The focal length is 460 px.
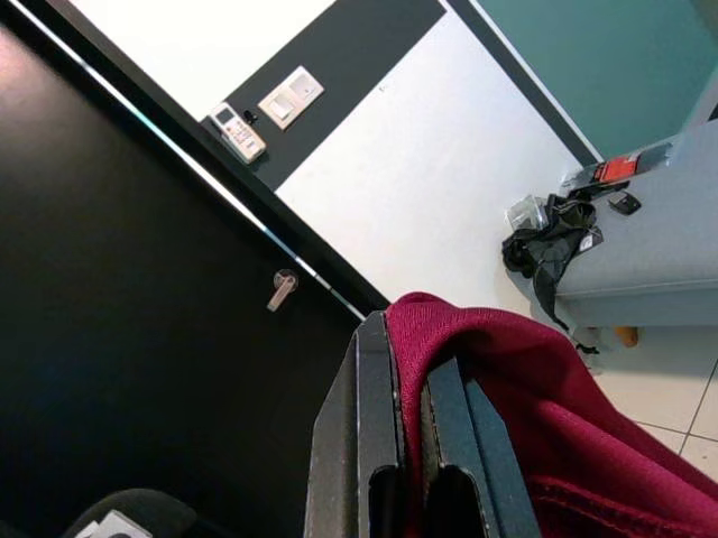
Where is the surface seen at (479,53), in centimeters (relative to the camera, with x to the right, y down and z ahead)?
(34.5, -59.6, 128.4)

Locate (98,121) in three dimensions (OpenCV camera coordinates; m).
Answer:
(-0.609, -0.330, 1.056)

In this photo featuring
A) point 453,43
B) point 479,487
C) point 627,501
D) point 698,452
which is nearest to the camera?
point 479,487

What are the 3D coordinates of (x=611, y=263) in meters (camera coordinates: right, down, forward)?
(0.568, 0.003, 1.008)

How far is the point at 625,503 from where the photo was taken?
8.8cm

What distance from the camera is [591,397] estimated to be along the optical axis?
0.318ft

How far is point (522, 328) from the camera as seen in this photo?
92 mm

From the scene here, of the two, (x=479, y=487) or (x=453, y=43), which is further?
(x=453, y=43)

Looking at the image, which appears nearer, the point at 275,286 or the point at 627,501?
the point at 627,501

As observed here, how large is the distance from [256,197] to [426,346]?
0.995 metres

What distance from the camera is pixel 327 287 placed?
125.0 centimetres

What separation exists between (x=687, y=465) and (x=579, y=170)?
4.609ft

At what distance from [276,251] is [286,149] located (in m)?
0.283

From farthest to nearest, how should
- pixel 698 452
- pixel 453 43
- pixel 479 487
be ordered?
pixel 453 43
pixel 698 452
pixel 479 487

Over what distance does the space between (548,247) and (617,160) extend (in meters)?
0.328

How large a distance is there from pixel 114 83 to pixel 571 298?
1180 mm

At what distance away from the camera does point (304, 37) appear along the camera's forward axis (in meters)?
1.093

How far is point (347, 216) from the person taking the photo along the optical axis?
3.625 ft

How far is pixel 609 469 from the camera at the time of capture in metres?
0.089

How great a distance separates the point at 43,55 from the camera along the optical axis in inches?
39.96

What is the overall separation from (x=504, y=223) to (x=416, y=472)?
1276 mm

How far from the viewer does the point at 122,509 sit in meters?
0.870

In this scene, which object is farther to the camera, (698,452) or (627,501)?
(698,452)
